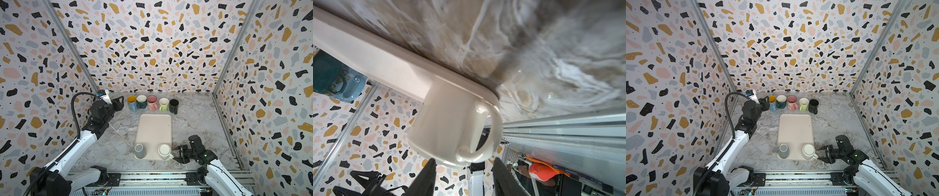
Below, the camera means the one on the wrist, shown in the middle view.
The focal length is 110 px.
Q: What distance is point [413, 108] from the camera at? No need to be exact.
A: It's roughly 81 cm from the lens.
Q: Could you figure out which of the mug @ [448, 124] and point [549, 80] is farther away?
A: The mug @ [448, 124] is further away.
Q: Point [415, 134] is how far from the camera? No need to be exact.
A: Roughly 11 cm.
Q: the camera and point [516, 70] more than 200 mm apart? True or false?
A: False
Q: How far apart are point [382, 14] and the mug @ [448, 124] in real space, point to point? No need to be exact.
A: 10 cm
